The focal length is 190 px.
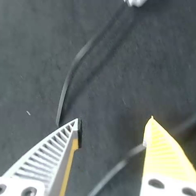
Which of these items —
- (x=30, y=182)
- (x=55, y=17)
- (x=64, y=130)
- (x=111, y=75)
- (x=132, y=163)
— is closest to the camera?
(x=30, y=182)

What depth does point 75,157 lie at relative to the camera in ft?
0.533

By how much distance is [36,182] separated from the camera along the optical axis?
73 millimetres

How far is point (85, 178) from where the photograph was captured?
155mm

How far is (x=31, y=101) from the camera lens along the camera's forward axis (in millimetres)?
192

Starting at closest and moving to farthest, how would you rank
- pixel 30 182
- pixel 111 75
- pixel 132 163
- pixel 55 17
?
pixel 30 182 → pixel 132 163 → pixel 111 75 → pixel 55 17

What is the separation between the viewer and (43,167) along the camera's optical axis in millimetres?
85

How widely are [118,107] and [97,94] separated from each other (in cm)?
2.4

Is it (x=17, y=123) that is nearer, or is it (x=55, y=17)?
(x=17, y=123)

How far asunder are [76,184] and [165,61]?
128 mm

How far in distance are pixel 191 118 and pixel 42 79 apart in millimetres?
143

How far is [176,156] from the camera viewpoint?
9.2 cm

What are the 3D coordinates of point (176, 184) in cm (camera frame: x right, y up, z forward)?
(3.0, -3.4, 7.4)

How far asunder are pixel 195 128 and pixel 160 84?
43 millimetres

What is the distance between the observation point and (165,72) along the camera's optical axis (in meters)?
0.159

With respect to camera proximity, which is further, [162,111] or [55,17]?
[55,17]

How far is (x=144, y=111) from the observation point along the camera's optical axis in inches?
6.14

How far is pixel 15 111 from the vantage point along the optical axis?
194 mm

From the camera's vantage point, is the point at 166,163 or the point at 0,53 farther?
the point at 0,53

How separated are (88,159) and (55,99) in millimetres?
66

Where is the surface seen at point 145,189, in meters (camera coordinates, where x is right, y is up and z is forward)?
(0.018, -0.035, 0.073)

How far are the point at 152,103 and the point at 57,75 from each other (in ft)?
0.321

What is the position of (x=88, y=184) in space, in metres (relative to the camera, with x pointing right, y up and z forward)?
(-0.008, -0.071, 0.153)
